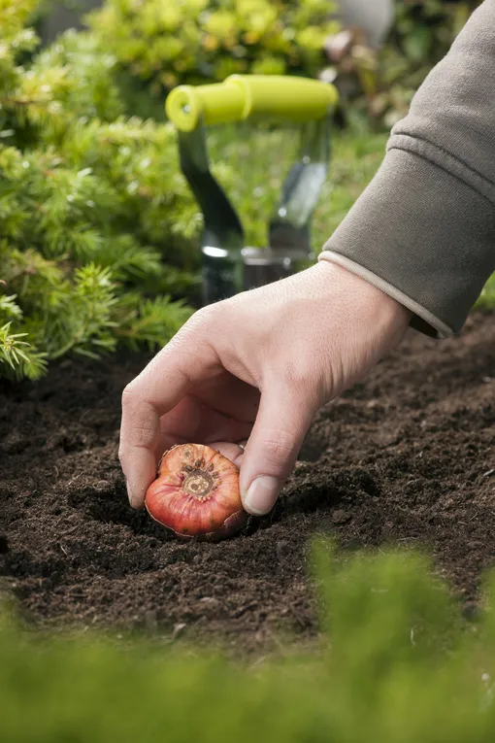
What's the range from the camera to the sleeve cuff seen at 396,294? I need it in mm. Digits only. 671
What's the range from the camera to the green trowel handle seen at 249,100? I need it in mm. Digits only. 964
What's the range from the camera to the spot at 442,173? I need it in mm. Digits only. 674
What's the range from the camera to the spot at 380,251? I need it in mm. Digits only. 671
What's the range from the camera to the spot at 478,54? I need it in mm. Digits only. 687
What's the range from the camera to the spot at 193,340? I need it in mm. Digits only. 676
